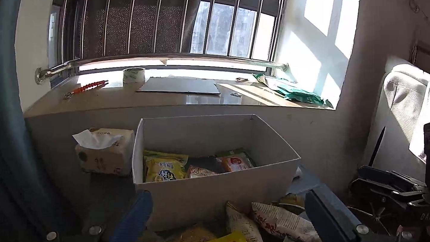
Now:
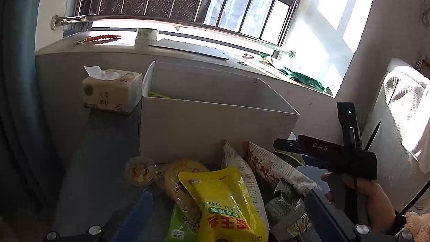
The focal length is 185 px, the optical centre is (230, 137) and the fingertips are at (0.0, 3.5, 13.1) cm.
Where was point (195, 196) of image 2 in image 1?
out of view
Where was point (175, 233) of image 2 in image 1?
out of view
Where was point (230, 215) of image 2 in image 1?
out of view
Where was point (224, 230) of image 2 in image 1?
out of view
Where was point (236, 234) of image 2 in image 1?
out of view
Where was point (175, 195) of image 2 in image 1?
out of view
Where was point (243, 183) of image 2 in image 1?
out of view
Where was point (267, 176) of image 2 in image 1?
[273, 232]
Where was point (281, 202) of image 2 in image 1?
out of view
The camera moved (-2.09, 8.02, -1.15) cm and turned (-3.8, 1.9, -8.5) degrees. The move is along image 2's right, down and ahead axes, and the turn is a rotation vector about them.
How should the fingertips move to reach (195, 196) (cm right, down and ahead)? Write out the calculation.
Match in image 1: out of view, so can't triangulate
Estimated depth ≈ 21.1 cm
Right of the camera ≈ -4.1 cm
Down from the camera ≈ 7.1 cm
Offset = (right, down, depth) - fingertips = (-4.1, 7.1, 21.1) - (0.0, 3.5, 13.1) = (-4.1, 3.6, 8.0) cm
Between the fingers? no
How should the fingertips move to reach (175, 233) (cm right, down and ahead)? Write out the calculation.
Match in image 1: out of view, so can't triangulate
Estimated depth ≈ 19.3 cm
Right of the camera ≈ -6.6 cm
Down from the camera ≈ 11.6 cm
Offset = (right, down, depth) - fingertips = (-6.6, 11.6, 19.3) - (0.0, 3.5, 13.1) = (-6.6, 8.1, 6.2) cm
Between the fingers? no
